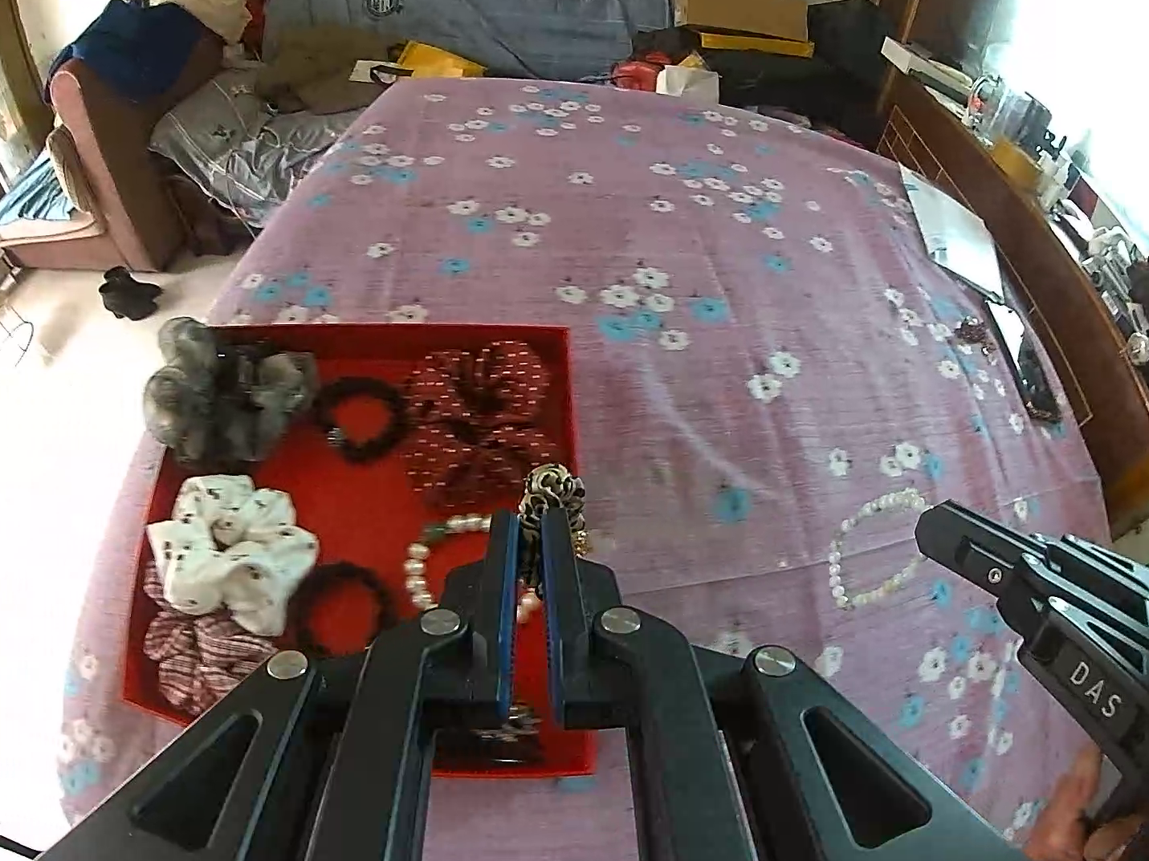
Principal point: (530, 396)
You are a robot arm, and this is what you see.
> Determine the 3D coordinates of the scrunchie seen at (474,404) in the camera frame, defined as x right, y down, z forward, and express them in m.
(-0.030, 0.005, 0.263)
